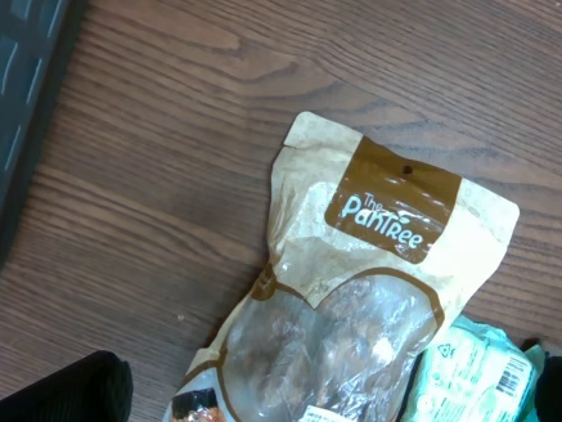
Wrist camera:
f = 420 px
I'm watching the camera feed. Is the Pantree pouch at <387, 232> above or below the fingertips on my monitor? above
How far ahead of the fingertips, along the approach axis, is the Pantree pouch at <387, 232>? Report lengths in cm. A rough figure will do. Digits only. 15
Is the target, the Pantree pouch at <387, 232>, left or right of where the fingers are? right
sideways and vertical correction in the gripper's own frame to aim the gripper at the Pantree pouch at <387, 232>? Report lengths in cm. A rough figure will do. right by 4 / down by 4
